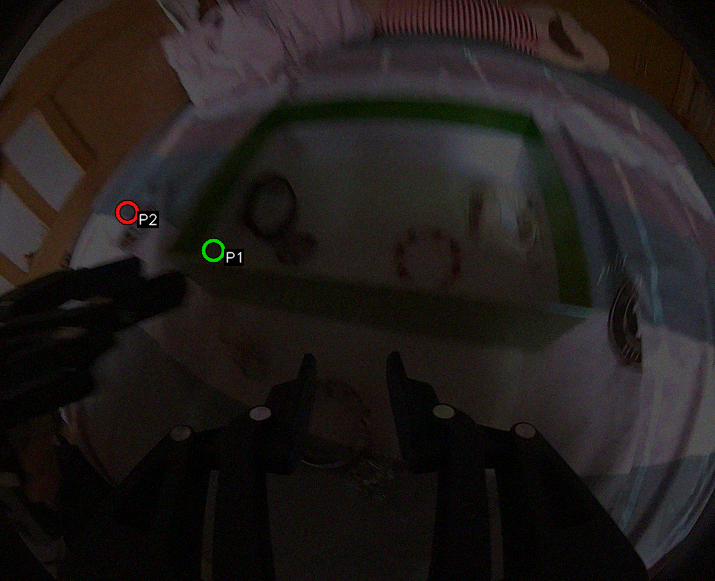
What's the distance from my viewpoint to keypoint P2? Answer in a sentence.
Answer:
The distance between the camera and keypoint P2 comes out to 35.2 cm.
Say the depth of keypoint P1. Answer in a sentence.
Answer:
The distance from the camera to keypoint P1 is 22.2 cm.
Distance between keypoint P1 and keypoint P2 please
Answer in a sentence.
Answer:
Keypoint P2 lies at a distance from keypoint P1 of about 32.3 cm.
